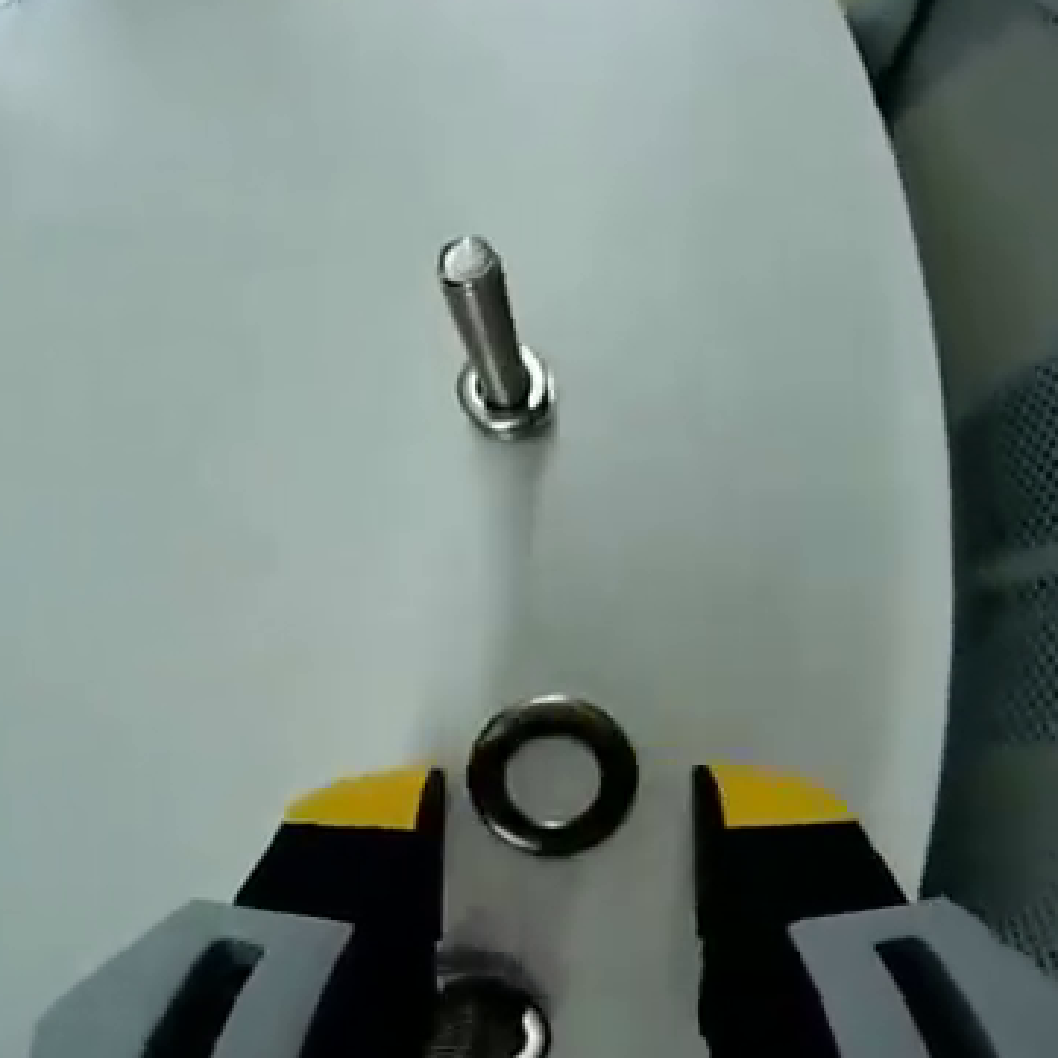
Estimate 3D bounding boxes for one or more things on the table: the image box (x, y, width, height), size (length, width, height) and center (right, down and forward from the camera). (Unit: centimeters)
- silver metal bolt: [437, 234, 117, 206], [2.0, 1.5, 6.4], [-0.7, -3.2, 11.6] cm

